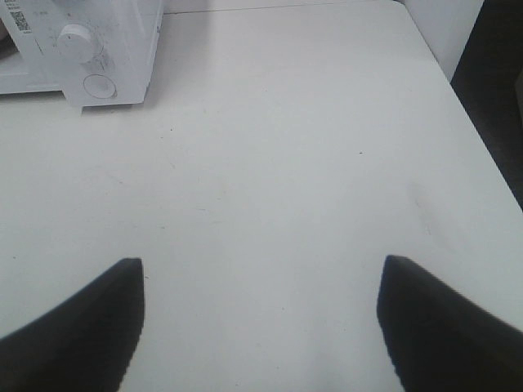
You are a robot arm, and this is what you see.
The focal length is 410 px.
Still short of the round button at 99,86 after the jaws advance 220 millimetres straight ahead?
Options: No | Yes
Yes
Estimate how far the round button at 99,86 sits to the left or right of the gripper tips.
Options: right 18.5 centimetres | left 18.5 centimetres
left 18.5 centimetres
